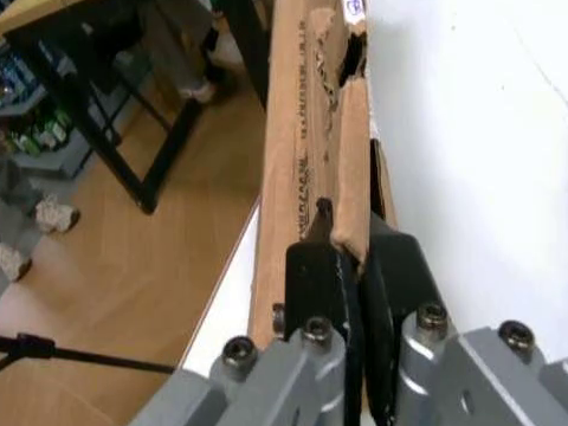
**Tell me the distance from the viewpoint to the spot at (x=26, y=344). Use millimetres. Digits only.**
796

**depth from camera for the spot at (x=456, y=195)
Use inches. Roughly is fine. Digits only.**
7

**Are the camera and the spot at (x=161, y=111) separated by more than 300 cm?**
No.

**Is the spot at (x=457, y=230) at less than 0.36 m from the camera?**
Yes.

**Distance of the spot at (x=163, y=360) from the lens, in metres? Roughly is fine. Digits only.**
1.26

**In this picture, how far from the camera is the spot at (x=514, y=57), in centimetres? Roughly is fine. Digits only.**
20

